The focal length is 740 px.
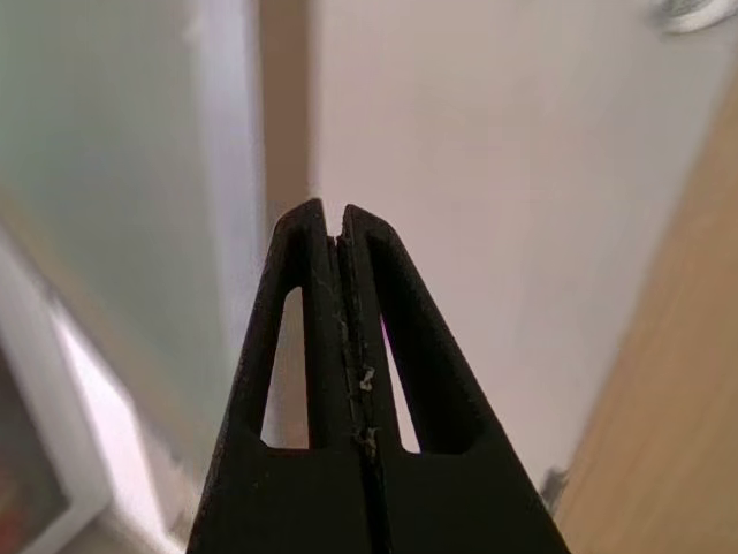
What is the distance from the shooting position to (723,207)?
0.214 metres

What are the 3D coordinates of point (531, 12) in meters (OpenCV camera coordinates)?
(0.079, -0.133, 0.379)

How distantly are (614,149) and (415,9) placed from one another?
12.9cm

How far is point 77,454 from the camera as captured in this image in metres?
1.083

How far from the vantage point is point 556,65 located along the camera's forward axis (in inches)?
15.18

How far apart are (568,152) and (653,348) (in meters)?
0.179

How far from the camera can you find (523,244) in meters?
0.455

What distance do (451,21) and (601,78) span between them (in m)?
0.084

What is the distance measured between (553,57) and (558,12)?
23 mm

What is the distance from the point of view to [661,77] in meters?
0.359

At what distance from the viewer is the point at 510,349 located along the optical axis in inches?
19.85

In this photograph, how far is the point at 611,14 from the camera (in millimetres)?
357

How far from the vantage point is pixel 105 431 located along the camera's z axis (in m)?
1.095

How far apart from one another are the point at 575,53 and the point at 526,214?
100 millimetres

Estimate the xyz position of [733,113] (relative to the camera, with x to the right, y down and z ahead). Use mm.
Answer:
(91, -42, 200)

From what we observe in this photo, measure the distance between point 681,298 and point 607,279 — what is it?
202 mm

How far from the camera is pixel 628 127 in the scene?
38.1 cm

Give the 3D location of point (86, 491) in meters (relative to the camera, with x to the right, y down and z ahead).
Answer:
(-0.454, 0.343, 1.150)
